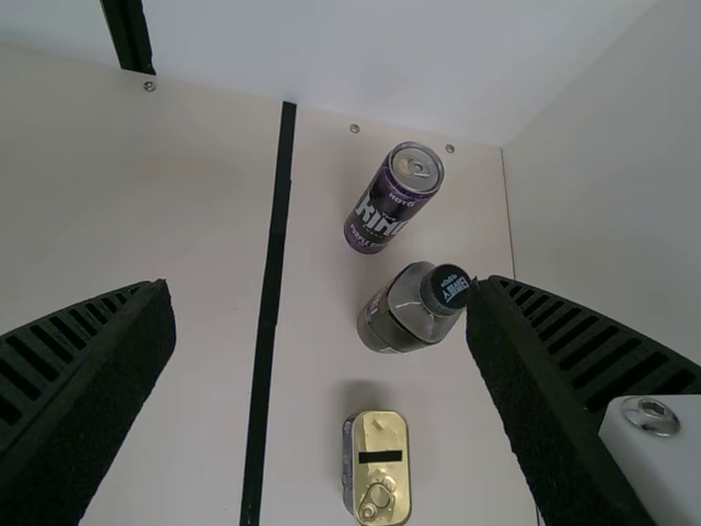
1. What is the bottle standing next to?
The bottle is next to a purple and black drink can.
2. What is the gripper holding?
Nothing; its jaws are open.
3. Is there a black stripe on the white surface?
Yes, a black stripe runs along the white surface.
4. How far does the surface at <149, 110> sit from the can @ <394, 196> (cm)? Reply in plain English.
In the real scene, the can @ <394, 196> and the surface at <149, 110> are separated by 32.1 cm, point to point.
5. Which is farther from the spot the photo was taken from, the can @ <394, 196> or the surface at <119, 382>? Reply in plain English.
Measured from the camera, the farther of the can @ <394, 196> and the surface at <119, 382> is the can @ <394, 196>.
